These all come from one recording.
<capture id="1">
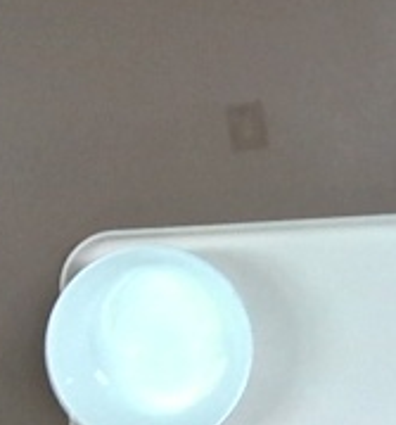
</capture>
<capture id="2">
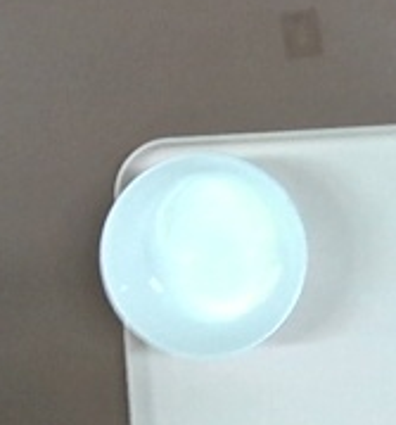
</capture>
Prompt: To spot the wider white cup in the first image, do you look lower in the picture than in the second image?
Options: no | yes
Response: yes

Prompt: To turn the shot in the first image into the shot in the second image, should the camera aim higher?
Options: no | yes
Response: no

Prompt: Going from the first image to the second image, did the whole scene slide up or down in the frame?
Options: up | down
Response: up

